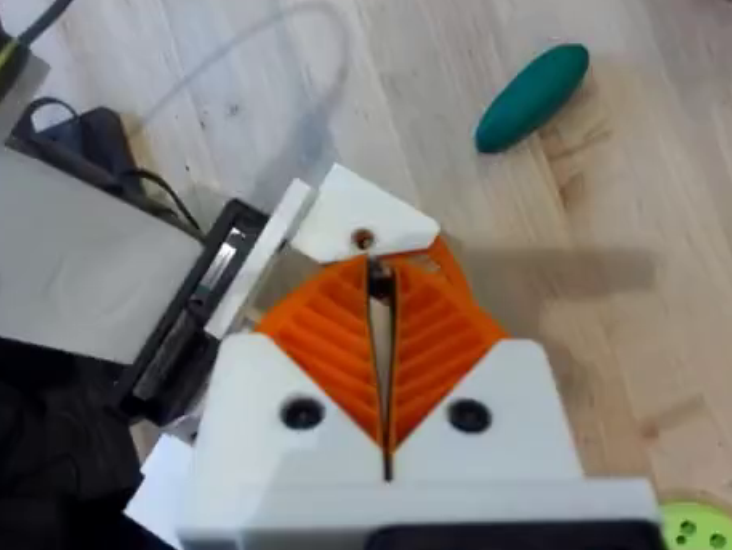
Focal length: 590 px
What's the extra depth of the green vegetable seen at (532, 95) beyond the spot at (108, 350) (millimetres)?
Answer:
149
quick q: the spot at (354, 452) farther from cam than the spot at (120, 93)? True or false?
Answer:
false
Depth estimate for the spot at (452, 190), please. Answer in millimetres.
Answer:
417
Depth comparison between the spot at (72, 196) and the spot at (303, 45): which is farther?
Answer:
spot at (303, 45)
